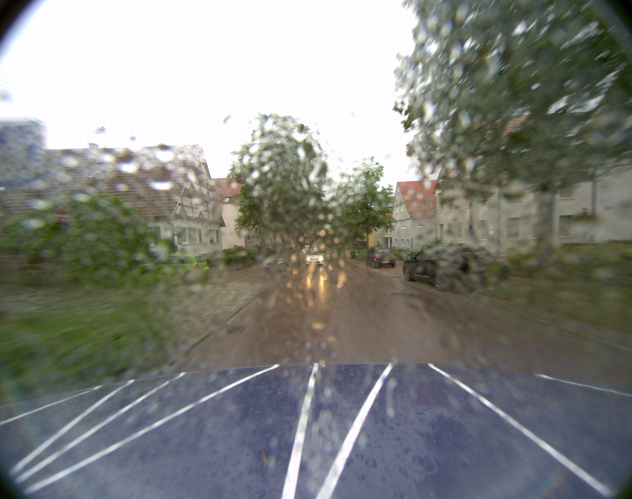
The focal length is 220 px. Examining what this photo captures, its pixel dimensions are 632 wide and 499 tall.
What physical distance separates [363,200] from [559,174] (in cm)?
1617

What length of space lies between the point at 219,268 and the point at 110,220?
280 inches

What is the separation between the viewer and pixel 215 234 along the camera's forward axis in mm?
22717

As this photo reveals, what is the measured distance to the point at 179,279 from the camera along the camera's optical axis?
10.6 meters

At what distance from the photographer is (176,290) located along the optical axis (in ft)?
32.6

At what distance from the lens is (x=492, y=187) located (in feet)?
20.4

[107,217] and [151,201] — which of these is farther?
[151,201]

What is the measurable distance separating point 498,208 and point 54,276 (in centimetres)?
2485

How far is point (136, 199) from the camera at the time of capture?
15.8 m

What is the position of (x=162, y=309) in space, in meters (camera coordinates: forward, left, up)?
(3.79, 2.64, -0.98)

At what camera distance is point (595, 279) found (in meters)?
6.82

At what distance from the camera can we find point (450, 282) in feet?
22.8

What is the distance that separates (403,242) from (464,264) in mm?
27305

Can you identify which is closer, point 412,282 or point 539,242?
point 539,242

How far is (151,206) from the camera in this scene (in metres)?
15.5

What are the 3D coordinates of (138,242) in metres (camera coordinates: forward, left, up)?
(10.10, 8.14, 0.43)

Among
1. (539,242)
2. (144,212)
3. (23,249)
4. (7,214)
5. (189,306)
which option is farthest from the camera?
(144,212)

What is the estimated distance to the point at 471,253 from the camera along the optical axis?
7115mm

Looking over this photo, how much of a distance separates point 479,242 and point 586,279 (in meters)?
11.7

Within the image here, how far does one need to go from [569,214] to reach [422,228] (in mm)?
14188

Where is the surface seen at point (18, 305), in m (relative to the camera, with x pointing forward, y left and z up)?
(6.86, 9.23, -1.65)

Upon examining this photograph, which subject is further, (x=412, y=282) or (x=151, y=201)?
(x=151, y=201)

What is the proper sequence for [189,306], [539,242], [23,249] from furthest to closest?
[23,249]
[189,306]
[539,242]
